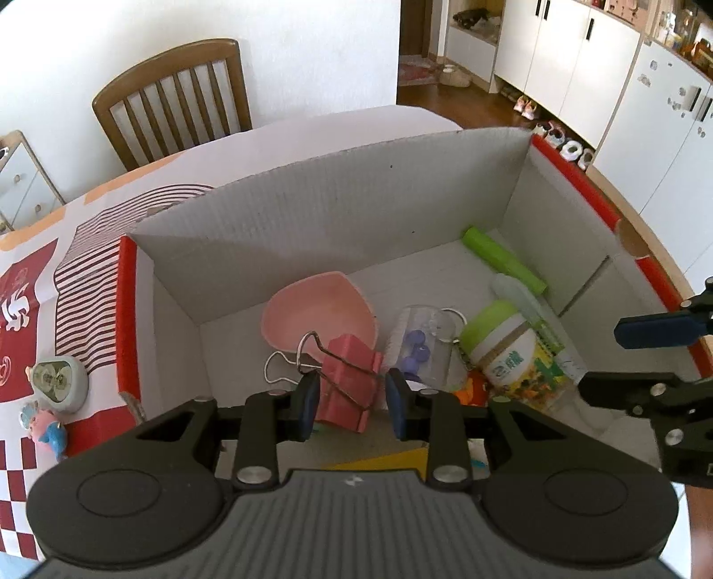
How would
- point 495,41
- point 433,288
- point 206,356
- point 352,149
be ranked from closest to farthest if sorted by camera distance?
point 352,149, point 206,356, point 433,288, point 495,41

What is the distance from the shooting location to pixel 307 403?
0.113 meters

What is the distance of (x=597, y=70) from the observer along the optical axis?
1072mm

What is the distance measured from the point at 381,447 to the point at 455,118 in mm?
2081

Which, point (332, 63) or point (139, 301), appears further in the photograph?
point (332, 63)

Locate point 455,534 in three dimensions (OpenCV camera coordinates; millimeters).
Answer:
(17, 39, 42)

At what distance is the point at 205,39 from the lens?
0.656 metres

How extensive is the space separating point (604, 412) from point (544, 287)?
11.1 centimetres

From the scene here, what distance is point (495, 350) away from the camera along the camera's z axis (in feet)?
0.602

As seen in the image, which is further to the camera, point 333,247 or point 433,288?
point 433,288

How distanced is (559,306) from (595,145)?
1.846m

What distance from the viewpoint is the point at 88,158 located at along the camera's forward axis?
76.3cm

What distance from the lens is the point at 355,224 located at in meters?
0.219

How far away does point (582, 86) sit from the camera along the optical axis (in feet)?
4.019

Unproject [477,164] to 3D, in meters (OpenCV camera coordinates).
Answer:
(0.086, -0.092, 0.208)

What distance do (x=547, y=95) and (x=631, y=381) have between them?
2180 mm

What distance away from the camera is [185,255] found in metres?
0.179

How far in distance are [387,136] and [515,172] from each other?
18.2 cm

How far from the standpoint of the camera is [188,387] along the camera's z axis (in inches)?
6.73

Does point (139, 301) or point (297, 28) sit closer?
point (139, 301)

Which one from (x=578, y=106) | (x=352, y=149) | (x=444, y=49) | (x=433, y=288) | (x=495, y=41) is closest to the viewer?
(x=352, y=149)

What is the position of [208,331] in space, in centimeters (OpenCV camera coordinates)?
(-10.8, 2.5, 23.2)

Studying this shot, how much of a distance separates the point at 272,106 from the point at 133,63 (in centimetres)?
48.7
